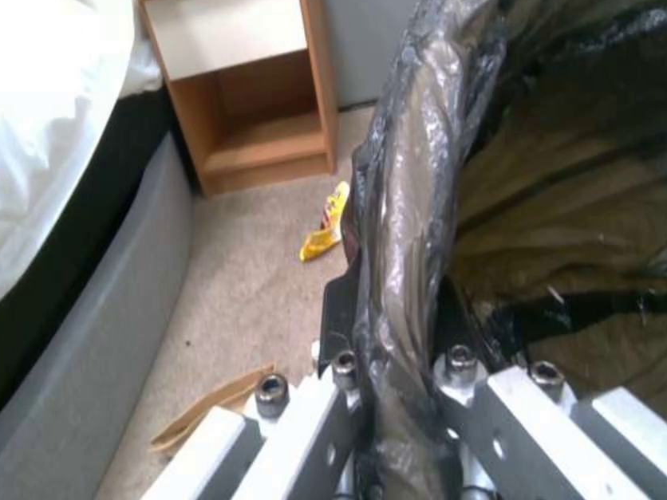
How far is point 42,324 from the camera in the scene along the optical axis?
24.30 inches

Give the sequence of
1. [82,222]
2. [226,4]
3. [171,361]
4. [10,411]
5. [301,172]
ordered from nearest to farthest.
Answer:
1. [10,411]
2. [82,222]
3. [171,361]
4. [226,4]
5. [301,172]

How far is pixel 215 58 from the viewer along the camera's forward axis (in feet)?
3.385

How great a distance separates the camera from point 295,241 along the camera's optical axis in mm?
1021

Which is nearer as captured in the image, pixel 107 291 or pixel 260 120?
pixel 107 291

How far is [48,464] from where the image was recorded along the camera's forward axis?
0.585 m

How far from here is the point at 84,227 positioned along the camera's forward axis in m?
0.714

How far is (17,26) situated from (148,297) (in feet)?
1.301

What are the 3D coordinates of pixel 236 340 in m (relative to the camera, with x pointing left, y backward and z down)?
(0.203, -0.844, 0.142)

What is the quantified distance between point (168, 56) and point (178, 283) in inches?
17.52

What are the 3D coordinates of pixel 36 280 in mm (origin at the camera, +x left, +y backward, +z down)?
(443, -610, 34)

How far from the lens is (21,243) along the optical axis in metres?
0.567

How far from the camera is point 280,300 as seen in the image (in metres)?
0.897

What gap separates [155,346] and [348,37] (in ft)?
3.061

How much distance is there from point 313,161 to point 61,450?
804mm

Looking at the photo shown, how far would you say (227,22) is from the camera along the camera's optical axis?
0.985 metres

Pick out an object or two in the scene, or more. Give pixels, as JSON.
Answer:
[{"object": "flattened brown paper bag", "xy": [192, 417]}]
